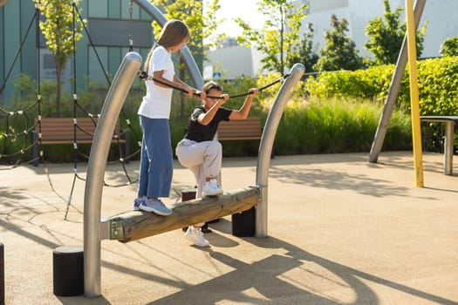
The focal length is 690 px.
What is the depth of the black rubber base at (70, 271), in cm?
411.7
